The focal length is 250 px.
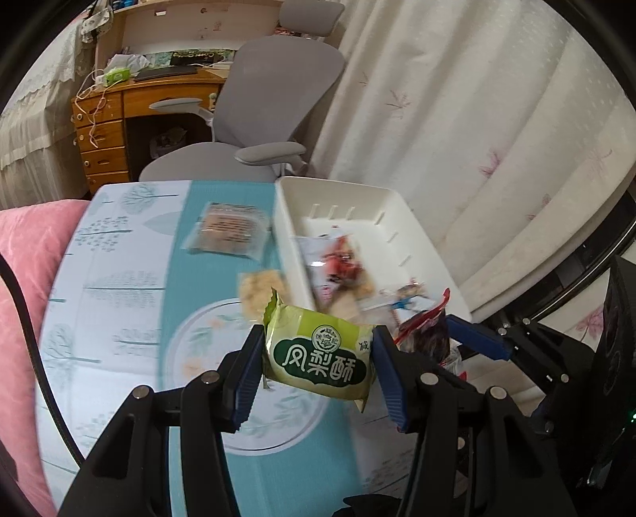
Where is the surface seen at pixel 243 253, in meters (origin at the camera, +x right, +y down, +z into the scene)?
(-0.109, -0.024, 0.351)

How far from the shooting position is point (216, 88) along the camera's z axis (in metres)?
0.777

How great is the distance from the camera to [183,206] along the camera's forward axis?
394 mm

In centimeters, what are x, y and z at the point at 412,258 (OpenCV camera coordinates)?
(17.7, -2.1, 42.9)

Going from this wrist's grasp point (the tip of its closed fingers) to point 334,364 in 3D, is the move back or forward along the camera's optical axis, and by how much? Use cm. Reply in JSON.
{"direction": "back", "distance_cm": 2.8}

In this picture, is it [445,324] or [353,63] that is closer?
[445,324]

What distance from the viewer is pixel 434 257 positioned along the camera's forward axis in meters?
0.378

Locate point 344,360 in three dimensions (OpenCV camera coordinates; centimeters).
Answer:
(1.2, 4.0, 10.3)

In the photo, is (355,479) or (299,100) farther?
(299,100)

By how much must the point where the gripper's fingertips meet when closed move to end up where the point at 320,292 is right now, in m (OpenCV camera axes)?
(0.005, -0.007, 0.169)

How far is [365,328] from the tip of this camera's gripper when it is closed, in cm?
3.1

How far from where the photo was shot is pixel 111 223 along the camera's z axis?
322 millimetres

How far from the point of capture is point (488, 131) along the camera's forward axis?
256 mm

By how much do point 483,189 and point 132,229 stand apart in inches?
21.97

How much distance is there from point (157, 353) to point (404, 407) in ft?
0.964

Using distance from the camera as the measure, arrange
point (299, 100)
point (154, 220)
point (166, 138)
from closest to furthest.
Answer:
point (154, 220) → point (299, 100) → point (166, 138)

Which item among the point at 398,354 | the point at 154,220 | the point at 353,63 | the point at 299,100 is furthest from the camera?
the point at 299,100

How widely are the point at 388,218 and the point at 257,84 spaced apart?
2.271 ft

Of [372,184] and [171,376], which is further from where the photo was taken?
[372,184]

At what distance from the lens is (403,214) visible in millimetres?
444

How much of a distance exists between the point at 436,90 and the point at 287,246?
408mm

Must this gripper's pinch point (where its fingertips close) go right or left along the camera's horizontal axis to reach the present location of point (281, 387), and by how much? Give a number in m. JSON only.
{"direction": "left", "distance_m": 0.043}

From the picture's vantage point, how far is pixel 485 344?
12.9 centimetres

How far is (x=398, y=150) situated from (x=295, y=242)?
13.86 inches

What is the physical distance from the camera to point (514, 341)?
11.8 cm

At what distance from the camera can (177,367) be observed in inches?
9.61

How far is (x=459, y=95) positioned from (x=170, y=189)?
57.4cm
